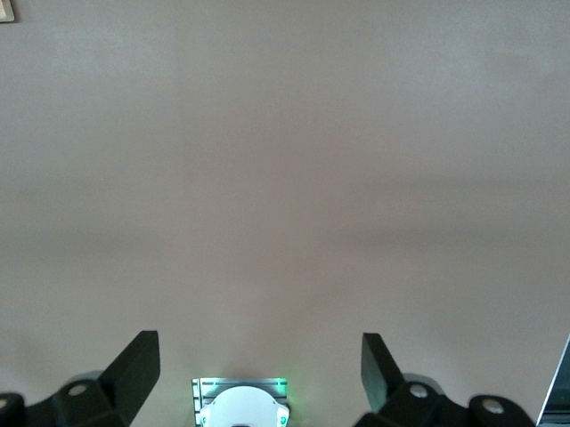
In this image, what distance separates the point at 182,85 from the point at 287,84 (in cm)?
16.0

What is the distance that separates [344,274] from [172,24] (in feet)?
1.61

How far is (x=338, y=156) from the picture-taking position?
56.2 cm

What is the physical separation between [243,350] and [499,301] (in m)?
0.51

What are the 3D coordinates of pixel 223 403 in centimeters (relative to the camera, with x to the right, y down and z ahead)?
(-12.8, 38.2, 69.2)

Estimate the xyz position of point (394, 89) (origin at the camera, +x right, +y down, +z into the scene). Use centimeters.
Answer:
(16.5, -19.4, 53.0)

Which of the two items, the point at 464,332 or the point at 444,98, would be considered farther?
the point at 464,332

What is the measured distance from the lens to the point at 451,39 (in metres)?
0.51

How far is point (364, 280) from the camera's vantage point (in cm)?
63.9

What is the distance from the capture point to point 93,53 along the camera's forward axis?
50.3 centimetres

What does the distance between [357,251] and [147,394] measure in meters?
0.52

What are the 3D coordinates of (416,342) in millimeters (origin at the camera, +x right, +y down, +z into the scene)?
(259, 256, 689)

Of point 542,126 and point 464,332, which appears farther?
point 464,332

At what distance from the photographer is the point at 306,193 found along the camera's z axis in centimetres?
58.1

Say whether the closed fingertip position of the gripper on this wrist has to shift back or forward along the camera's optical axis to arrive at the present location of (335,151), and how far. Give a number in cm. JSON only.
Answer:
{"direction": "forward", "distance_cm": 39.6}

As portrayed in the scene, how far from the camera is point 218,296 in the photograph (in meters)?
0.64

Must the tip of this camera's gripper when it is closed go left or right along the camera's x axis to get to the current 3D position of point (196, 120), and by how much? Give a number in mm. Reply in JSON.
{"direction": "left", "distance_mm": 131}

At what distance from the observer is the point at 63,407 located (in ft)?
0.32

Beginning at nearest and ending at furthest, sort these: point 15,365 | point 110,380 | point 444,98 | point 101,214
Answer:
point 110,380 → point 444,98 → point 101,214 → point 15,365

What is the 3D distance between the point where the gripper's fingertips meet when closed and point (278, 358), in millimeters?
578

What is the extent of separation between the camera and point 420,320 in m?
0.67

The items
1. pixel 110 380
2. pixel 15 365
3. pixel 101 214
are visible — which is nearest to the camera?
pixel 110 380

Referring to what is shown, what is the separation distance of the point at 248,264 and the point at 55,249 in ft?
1.11

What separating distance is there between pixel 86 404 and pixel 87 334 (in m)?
0.68

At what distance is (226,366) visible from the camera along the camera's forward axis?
69.7cm

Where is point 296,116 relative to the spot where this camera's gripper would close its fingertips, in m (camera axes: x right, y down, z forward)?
(0.025, -0.215, 0.376)

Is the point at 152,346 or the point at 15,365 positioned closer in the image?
the point at 152,346
